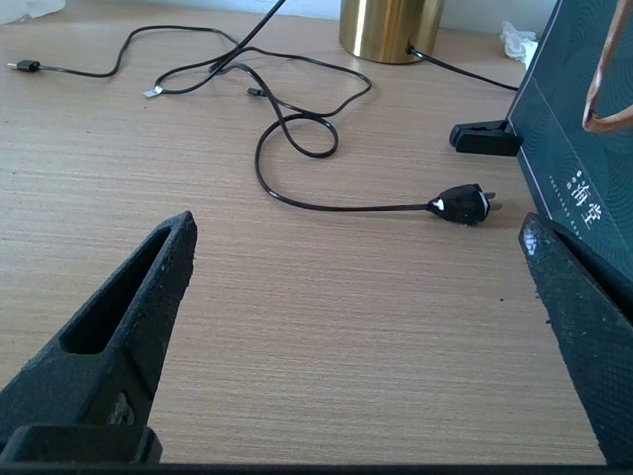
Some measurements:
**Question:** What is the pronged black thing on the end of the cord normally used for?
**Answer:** Connecting to a power outlet

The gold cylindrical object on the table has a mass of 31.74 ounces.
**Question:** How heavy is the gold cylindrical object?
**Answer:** 31.74 ounces

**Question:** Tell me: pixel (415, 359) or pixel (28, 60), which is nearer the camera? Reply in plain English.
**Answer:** In this photo, of pixel (415, 359) and pixel (28, 60), the one closer to the camera is pixel (415, 359).

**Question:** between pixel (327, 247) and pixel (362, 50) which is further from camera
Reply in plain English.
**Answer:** Measured from the camera, the farther of pixel (327, 247) and pixel (362, 50) is pixel (362, 50).

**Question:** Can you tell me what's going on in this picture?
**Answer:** Two black gripper fingers reach over a wood-grain tabletop where black cables, a gold cylindrical object and a dark teal item with a black clip are sitting.

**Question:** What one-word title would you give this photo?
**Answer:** Tabletop

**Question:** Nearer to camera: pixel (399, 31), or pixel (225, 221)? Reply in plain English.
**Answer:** Comparing pixel (399, 31) with pixel (225, 221), the nearer to the camera is pixel (225, 221).

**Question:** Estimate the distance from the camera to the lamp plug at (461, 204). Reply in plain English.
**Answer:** The z-distance from the camera to the lamp plug at (461, 204) is 12.2 inches.

